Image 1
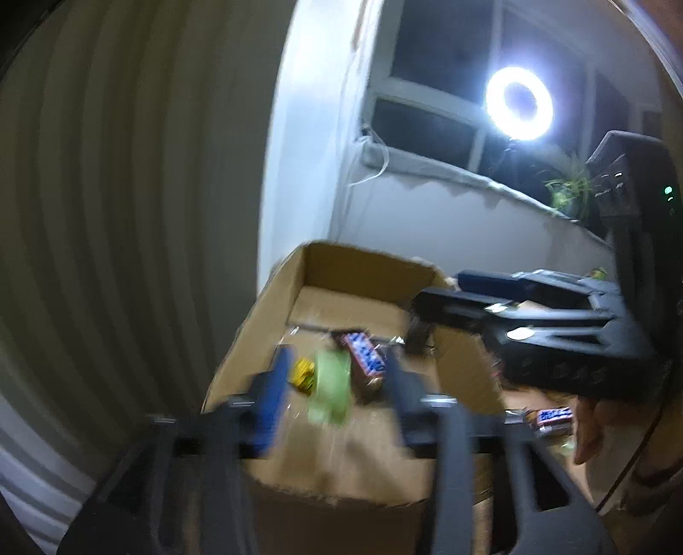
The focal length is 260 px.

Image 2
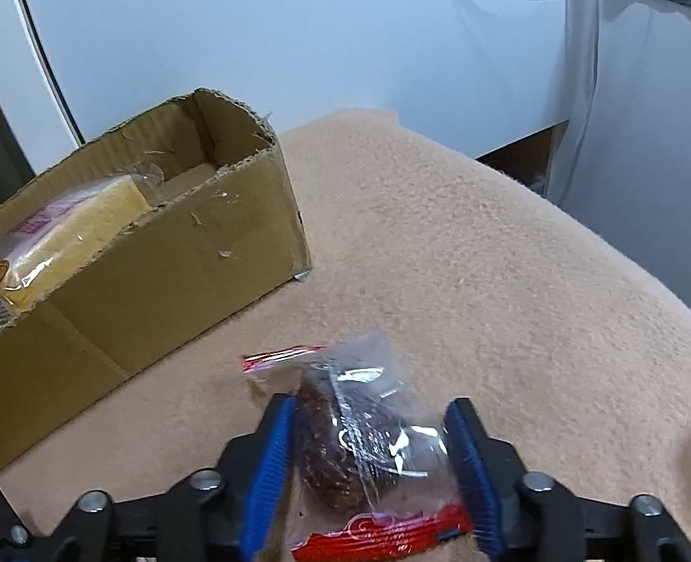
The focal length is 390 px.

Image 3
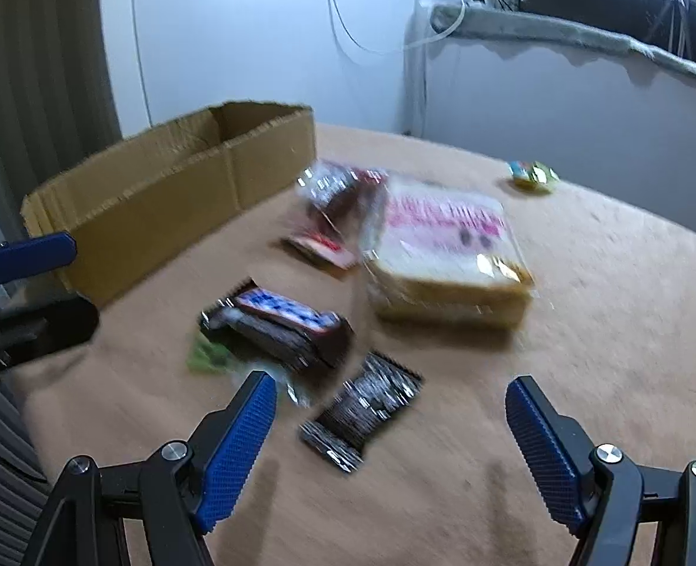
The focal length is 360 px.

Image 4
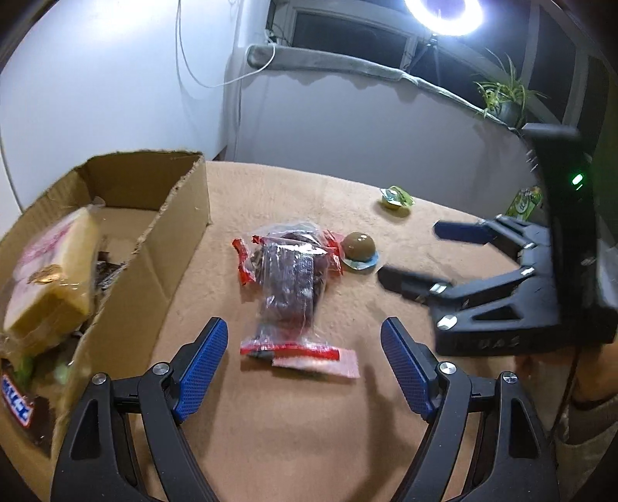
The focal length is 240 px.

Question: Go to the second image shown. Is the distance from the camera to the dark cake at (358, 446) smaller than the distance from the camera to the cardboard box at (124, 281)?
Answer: yes

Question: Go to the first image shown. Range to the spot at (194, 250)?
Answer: 18.0 cm

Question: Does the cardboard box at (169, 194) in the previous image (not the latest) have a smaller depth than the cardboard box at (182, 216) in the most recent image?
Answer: no

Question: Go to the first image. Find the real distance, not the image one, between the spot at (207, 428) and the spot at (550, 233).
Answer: 111.1 cm

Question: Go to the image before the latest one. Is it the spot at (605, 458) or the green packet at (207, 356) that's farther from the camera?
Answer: the green packet at (207, 356)

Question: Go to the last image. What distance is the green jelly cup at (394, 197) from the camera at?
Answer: 26.1 cm

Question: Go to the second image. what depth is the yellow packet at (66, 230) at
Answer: 15.8 cm

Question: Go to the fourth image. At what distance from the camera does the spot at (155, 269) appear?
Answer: 10.9 cm

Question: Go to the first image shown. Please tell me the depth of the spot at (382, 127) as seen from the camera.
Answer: 133.7 cm

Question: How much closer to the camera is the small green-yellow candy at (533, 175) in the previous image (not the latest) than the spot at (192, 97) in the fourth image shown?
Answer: 7.9 cm

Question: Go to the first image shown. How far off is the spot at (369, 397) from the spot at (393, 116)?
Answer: 156.7 cm

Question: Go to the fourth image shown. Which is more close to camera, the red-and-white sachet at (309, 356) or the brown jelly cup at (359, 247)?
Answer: the red-and-white sachet

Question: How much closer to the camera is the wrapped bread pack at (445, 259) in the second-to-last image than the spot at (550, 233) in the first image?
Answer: 56.9 cm

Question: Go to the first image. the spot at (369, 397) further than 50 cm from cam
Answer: no

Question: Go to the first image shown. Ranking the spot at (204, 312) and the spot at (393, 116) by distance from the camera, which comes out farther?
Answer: the spot at (393, 116)

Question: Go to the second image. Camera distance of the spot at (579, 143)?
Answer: 53.9 cm

